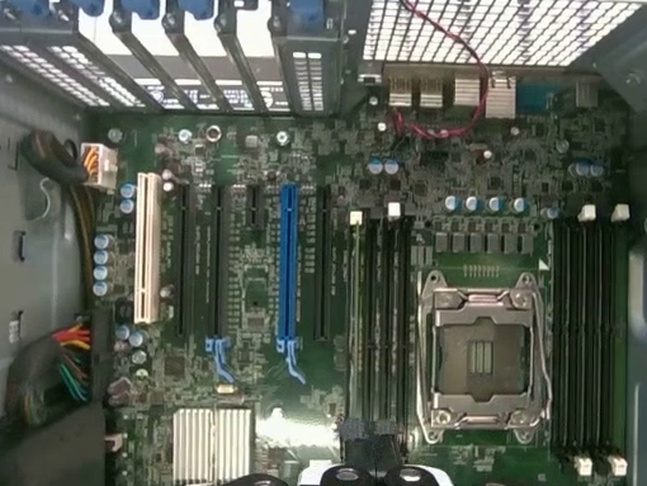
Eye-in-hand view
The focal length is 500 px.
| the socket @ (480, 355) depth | 29 centimeters |
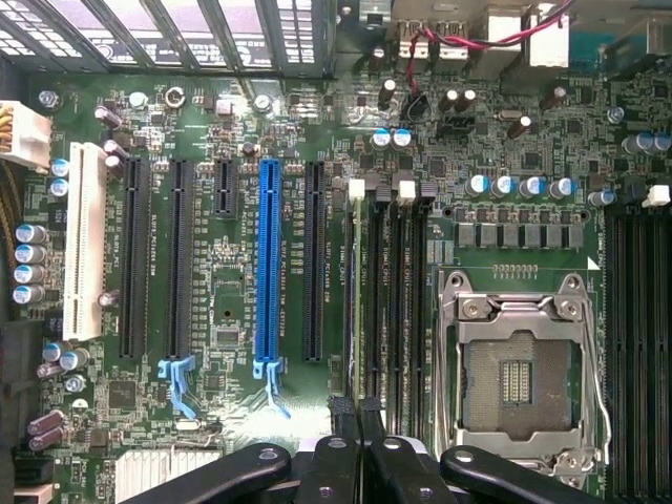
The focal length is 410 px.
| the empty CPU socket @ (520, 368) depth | 19 centimeters |
